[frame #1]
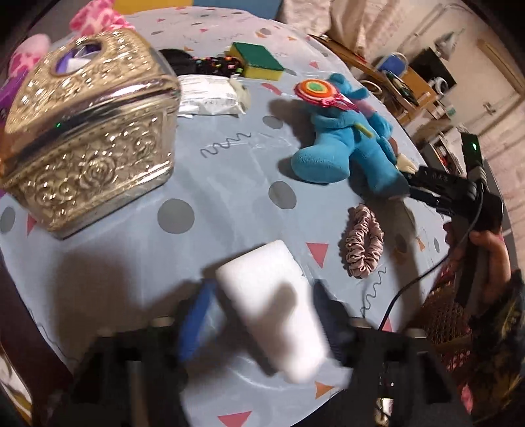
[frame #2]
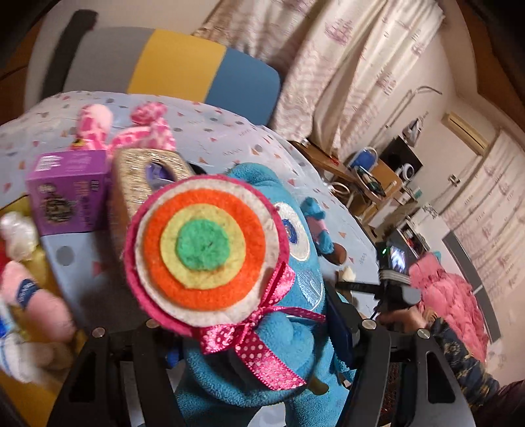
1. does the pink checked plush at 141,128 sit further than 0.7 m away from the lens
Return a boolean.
False
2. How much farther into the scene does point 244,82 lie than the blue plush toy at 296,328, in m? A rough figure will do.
0.73 m, approximately.
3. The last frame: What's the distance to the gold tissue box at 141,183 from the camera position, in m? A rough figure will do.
It's about 0.20 m away.
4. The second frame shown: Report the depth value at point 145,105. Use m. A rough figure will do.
Looks like 0.27 m.
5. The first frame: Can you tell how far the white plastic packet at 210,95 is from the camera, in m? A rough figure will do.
The depth is 0.19 m.
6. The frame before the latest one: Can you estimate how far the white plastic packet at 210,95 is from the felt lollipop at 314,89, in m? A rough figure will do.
Best guess: 0.13 m.
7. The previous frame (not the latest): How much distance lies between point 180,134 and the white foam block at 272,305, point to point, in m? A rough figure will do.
Around 0.18 m, point to point.
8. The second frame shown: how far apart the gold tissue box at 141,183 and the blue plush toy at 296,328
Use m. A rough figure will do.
Just about 0.22 m.
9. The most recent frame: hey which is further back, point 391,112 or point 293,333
point 391,112
